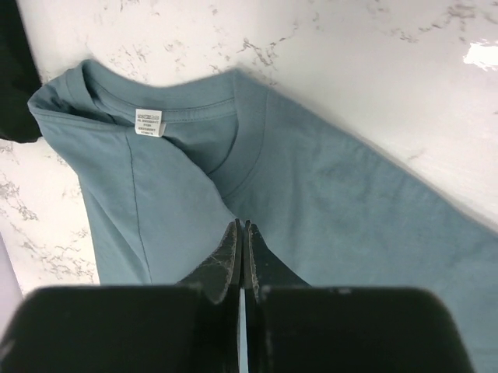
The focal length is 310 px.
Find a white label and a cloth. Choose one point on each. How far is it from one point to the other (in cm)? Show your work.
White label: at (149, 124), depth ≈ 23.9 cm
Cloth: at (338, 211), depth ≈ 21.1 cm
Offset in the image plane ≈ 15.5 cm
Depth offset = 23.9 − 21.1 = 2.8 cm
Distance = √(offset in the image plane² + depth offset²) = √(15.5² + 2.8²) = 15.8 cm
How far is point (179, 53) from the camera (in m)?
0.223
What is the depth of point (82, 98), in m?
0.268
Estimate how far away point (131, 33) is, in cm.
23.6
